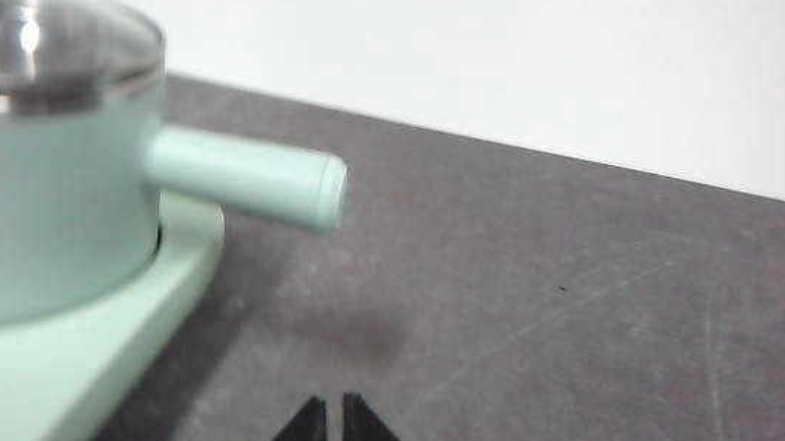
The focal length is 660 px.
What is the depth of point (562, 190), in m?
0.606
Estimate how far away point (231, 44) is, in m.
0.721
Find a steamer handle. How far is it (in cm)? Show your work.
Pixel: (247, 177)
Opposite edges: (147, 146), (343, 197)
Span in pixels = sqrt((343 - 147)^2 + (197 - 146)^2) = 203 px
Real span ≈ 8.1 cm
Distance from the camera = focal length * real span / span in pixels = 660 * 8.1 / 203 = 26.3 cm
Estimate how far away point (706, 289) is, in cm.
47.4
